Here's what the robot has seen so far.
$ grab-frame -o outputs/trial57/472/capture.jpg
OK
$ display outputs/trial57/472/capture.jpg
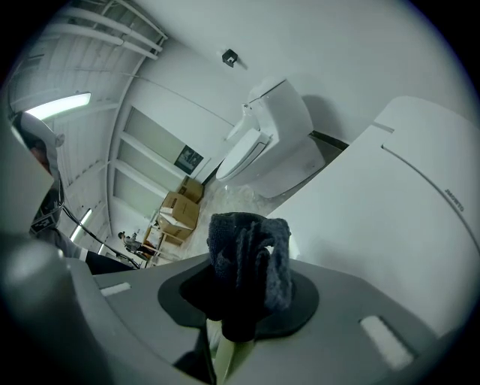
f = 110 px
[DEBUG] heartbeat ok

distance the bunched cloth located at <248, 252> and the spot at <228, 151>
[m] 2.60
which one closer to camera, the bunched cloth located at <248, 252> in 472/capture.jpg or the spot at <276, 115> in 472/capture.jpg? bunched cloth located at <248, 252> in 472/capture.jpg
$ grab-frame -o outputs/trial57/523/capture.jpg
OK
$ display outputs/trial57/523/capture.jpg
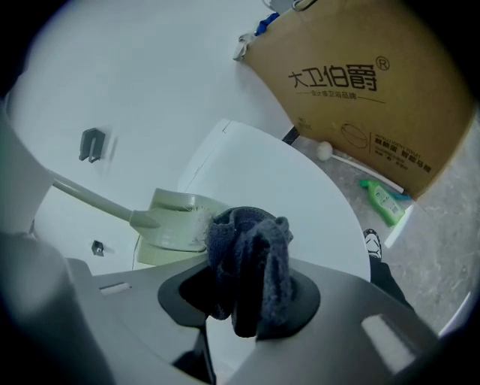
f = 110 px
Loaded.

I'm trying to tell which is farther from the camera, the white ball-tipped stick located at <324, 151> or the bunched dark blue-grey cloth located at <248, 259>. white ball-tipped stick
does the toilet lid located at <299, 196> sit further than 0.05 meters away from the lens yes
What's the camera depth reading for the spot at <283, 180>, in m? 0.13
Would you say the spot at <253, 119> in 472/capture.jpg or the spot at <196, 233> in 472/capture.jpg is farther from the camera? spot at <196, 233> in 472/capture.jpg
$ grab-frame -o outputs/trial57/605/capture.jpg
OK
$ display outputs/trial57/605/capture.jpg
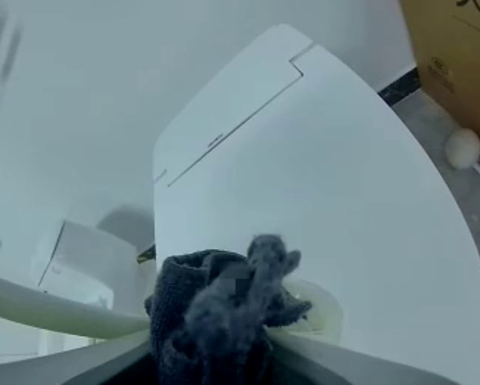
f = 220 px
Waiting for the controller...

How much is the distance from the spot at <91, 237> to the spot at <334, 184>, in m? 0.79
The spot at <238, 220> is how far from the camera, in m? 0.28
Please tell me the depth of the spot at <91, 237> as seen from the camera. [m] 0.68
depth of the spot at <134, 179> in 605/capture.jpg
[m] 0.77
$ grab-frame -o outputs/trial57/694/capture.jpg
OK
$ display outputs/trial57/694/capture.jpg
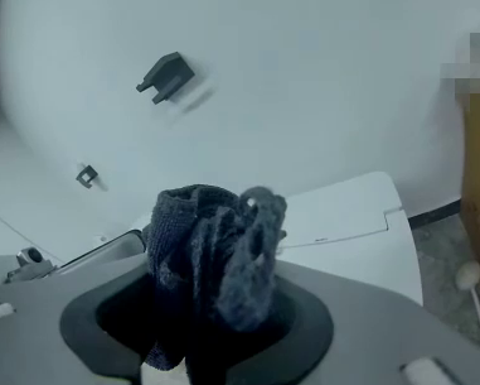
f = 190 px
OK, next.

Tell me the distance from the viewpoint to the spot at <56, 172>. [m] 1.49
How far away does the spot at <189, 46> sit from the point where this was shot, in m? 0.47
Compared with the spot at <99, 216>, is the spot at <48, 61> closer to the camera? yes
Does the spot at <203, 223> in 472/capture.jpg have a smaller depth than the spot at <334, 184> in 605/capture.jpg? no
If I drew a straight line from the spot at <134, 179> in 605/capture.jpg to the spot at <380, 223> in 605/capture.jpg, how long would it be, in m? 0.79
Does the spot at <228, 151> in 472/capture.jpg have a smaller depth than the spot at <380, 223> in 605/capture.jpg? no
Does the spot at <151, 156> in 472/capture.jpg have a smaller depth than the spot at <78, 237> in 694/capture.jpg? no
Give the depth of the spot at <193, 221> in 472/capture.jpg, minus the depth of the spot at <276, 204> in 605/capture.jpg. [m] 1.67
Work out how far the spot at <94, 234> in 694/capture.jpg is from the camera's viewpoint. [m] 2.00
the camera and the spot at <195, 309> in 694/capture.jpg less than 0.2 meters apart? yes
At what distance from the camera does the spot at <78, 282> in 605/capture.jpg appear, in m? 0.64
